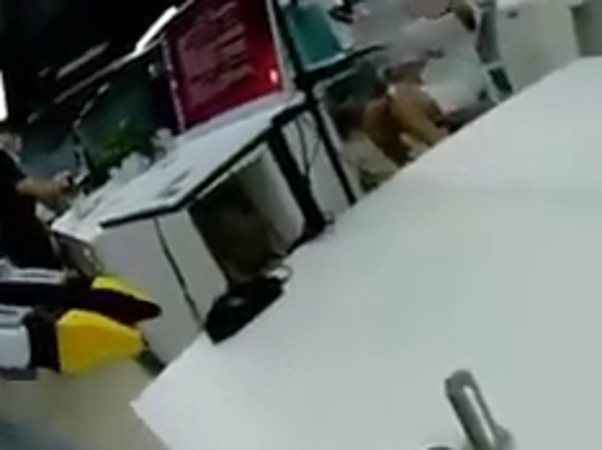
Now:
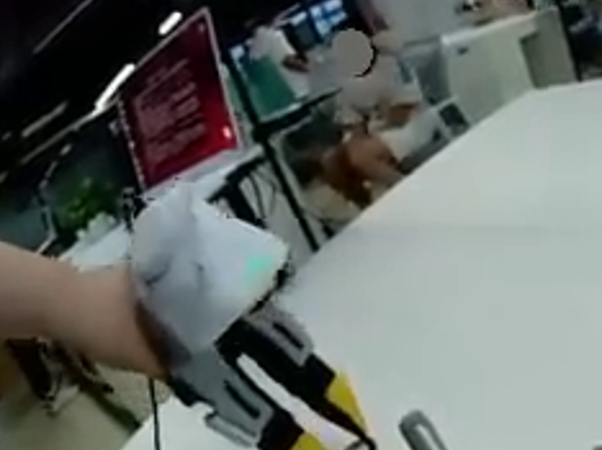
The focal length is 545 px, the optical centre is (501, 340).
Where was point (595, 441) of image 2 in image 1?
out of view
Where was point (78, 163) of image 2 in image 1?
[115, 102]
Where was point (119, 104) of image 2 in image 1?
[163, 43]
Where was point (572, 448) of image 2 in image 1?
out of view
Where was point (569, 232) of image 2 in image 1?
out of view
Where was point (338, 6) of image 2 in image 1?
out of view
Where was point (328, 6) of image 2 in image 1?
out of view
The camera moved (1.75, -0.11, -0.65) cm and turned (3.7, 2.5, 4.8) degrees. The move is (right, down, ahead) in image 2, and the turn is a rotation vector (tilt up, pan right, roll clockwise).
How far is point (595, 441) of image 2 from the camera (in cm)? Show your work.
Same point in image 1: out of view, so can't triangulate
Depth by eye ≈ 35.0 cm
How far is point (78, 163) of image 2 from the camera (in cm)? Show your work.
Same point in image 1: (115, 102)
Lens distortion: too large to triangulate
Depth by eye ≈ 328.8 cm
